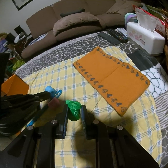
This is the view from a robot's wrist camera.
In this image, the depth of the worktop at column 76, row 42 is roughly 0.407 m.
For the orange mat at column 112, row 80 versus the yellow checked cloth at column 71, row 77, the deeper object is the yellow checked cloth.
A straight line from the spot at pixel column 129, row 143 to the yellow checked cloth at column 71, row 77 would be 0.238 m long.
